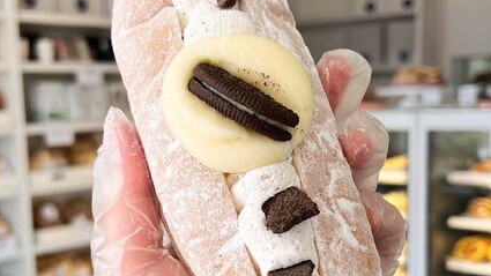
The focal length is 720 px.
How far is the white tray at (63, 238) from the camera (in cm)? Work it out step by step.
Edge pixels: (34, 243), (91, 233)
True size ≈ 31.4 cm
Apparent size = √((91 - 34)² + (243 - 233)²) = 58 px
Depth = focal length × true size / apparent size = 720 × 31.4 / 58 = 389.8 cm
